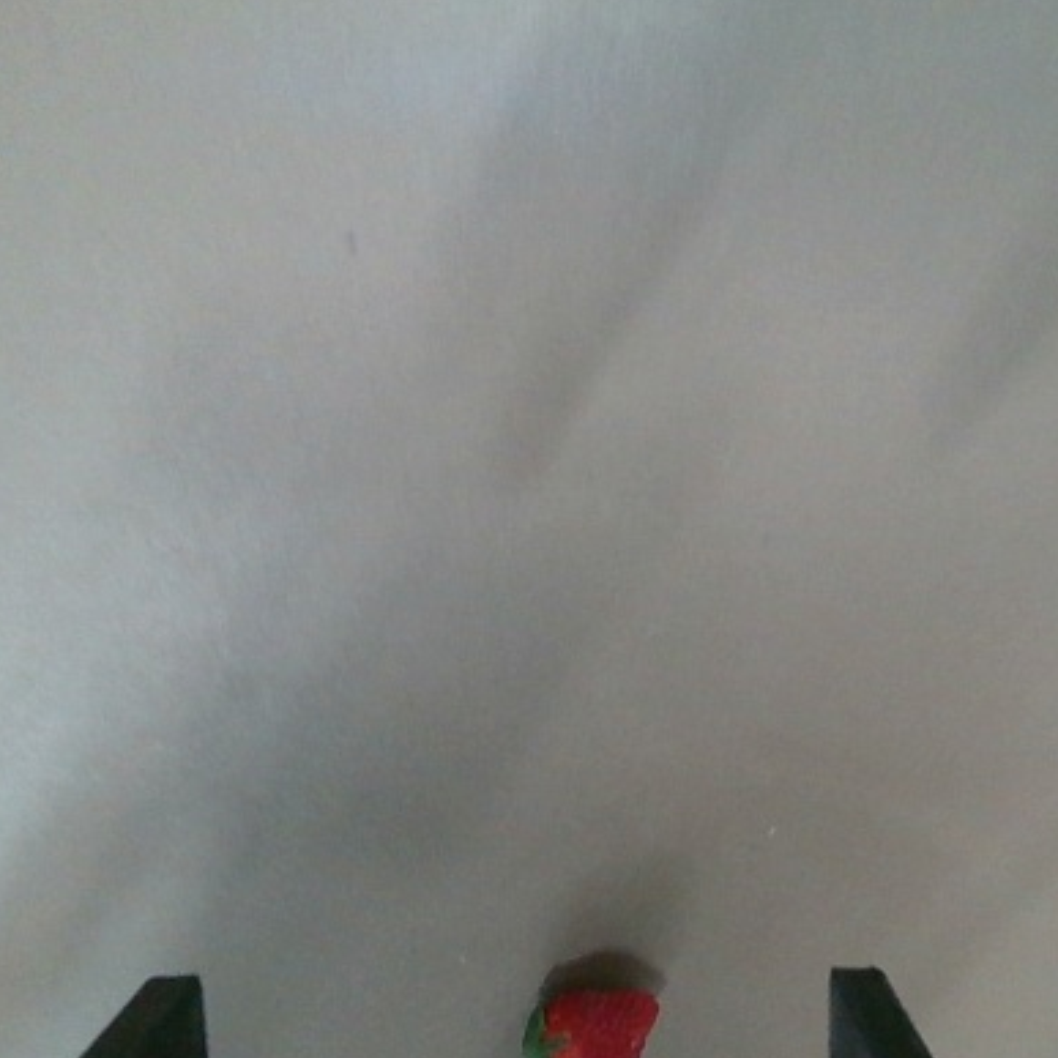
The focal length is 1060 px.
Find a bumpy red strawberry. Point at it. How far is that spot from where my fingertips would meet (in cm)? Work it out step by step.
Where the fingertips would meet: at (519, 982), depth ≈ 16.4 cm
Bumpy red strawberry: at (586, 1037), depth ≈ 28.6 cm
Forward = object depth - fingertip depth = 28.6 - 16.4 = 12.2 cm
Right of the fingertips ≈ 1.0 cm
Down from the fingertips ≈ 6.0 cm
Total distance = √(forward² + right² + down²) = √(12.2² + 1.0² + 6.0²) = 13.6 cm
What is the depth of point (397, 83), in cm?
21.1
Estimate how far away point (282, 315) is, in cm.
22.7
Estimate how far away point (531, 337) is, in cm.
23.2
